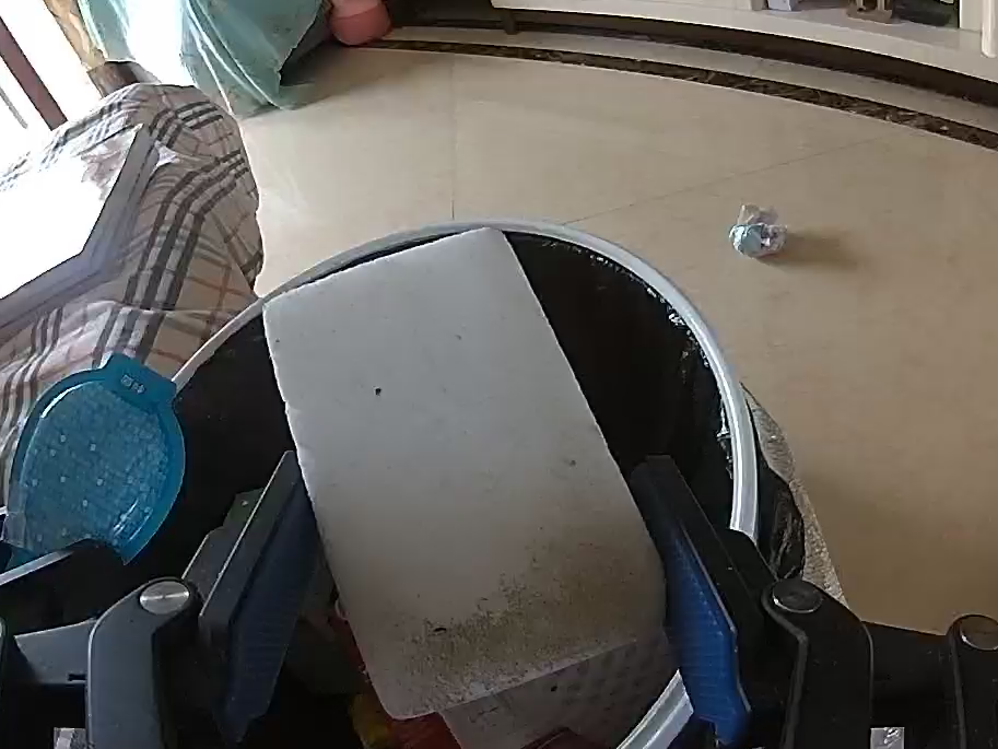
The real-world width of the white foam block located at (x=488, y=546) is close to 4.7 cm.
